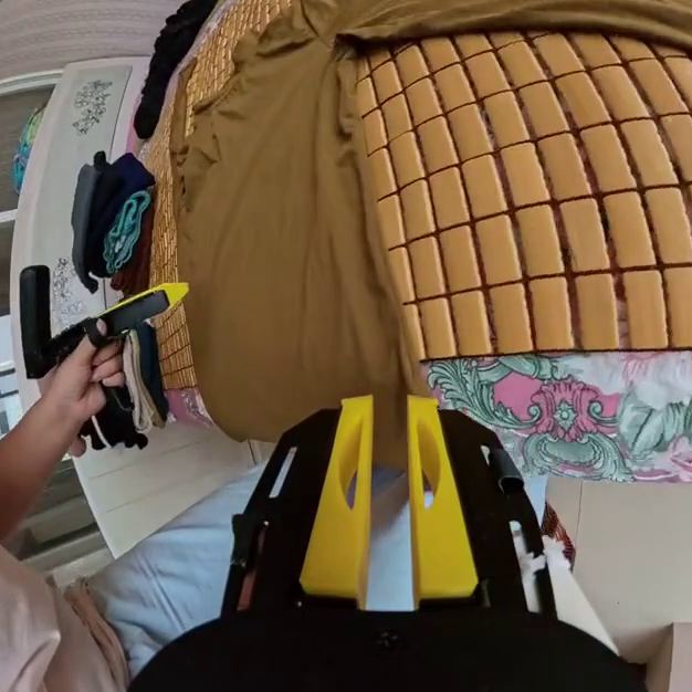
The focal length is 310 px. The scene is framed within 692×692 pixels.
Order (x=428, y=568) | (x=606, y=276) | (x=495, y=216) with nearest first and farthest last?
(x=428, y=568)
(x=606, y=276)
(x=495, y=216)

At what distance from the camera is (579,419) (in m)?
0.161

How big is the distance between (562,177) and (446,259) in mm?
97

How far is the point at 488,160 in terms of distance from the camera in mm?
176

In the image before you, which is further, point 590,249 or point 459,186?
point 459,186

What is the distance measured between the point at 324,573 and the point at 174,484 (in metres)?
2.032

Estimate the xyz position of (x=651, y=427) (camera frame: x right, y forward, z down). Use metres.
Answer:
(0.189, 0.126, 0.042)

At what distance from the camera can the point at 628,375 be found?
135 millimetres

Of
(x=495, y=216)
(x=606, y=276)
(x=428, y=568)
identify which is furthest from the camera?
(x=495, y=216)

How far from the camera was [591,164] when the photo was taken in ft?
0.426

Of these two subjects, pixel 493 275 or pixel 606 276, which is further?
pixel 493 275

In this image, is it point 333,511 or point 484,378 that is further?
point 484,378

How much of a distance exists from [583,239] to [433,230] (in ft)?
0.338

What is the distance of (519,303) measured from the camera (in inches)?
7.02

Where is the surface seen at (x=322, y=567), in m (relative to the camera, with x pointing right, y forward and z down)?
(-0.007, 0.055, 0.047)

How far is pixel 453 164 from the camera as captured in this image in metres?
0.193

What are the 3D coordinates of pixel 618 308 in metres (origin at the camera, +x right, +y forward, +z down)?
(0.153, 0.133, -0.029)

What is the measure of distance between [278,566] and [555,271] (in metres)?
0.200

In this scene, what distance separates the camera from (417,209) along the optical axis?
21.9cm

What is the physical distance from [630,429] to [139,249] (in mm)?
1114

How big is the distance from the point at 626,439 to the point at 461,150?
0.226 m

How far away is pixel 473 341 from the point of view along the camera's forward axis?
0.674 feet

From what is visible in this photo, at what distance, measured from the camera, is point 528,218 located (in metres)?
0.165
